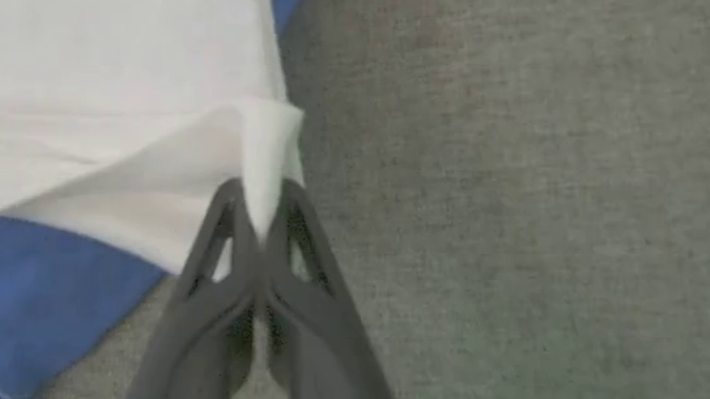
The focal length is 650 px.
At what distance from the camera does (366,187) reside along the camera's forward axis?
0.136 metres

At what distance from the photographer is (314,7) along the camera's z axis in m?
0.147

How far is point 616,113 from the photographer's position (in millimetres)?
126

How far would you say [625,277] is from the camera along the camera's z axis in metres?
0.121

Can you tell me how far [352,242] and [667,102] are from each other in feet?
0.209

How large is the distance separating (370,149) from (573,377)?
2.16 inches

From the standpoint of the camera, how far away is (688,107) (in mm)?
123

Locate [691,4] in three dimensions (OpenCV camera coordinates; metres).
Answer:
(0.062, -0.037, 0.126)

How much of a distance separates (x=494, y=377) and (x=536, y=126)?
0.047 m

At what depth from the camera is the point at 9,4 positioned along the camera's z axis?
13.6 cm

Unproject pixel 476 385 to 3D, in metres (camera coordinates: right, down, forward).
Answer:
(0.021, 0.033, 0.124)

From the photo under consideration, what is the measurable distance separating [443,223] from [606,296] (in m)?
0.030

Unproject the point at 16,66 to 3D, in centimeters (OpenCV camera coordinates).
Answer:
(-7.7, -3.0, 13.6)

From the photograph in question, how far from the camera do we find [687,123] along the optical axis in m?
0.123

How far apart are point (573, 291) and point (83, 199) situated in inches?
3.77

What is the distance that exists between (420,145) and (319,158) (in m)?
0.021

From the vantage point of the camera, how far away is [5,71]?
137mm

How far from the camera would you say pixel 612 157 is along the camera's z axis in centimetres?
12.5
